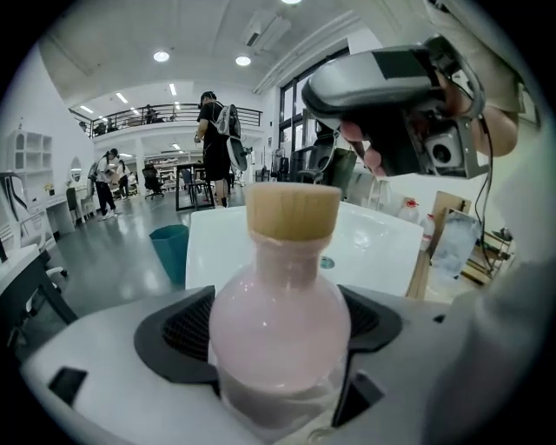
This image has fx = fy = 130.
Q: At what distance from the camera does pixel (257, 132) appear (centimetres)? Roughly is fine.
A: 555 centimetres
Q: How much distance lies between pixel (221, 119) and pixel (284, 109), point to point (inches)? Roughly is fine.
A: 198 inches
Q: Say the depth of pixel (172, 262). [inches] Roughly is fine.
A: 24 inches
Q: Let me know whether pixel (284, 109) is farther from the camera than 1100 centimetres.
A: no
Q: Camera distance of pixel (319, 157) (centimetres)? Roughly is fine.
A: 149 centimetres
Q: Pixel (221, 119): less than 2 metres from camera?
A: yes
